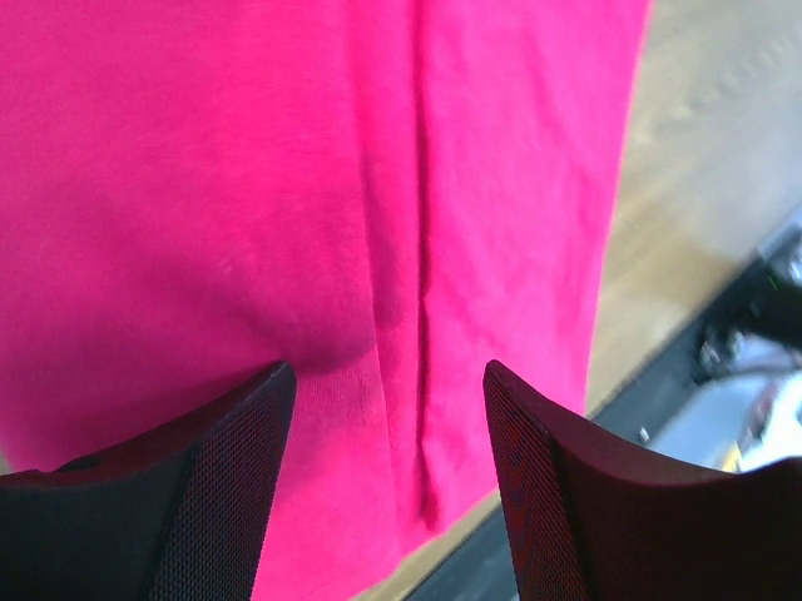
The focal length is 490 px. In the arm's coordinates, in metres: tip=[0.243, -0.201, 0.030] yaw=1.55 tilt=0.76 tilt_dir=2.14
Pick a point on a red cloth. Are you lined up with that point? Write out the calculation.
Red cloth: pixel (360, 190)
Going straight down, the gripper lands at: (351, 343)
Offset right in the picture ≈ 0.007 m
Offset up in the picture ≈ 0.050 m
Picture right, in the arm's axes = (cos(yaw), sin(yaw)) = (cos(1.55), sin(1.55)) = (0.021, 1.000)
Picture up, in the arm's axes = (-sin(yaw), cos(yaw)) = (-1.000, 0.021)
Move = offset right · picture right + offset up · picture up = 0.007 · (0.021, 1.000) + 0.050 · (-1.000, 0.021) = (-0.050, 0.008) m
Goal = tip + move = (0.243, -0.201) + (-0.050, 0.008) = (0.193, -0.193) m
Distance to move = √((-0.050)² + 0.008²) = 0.051 m
Lined up (within 0.02 m)? 0.051 ≥ 0.02, so no
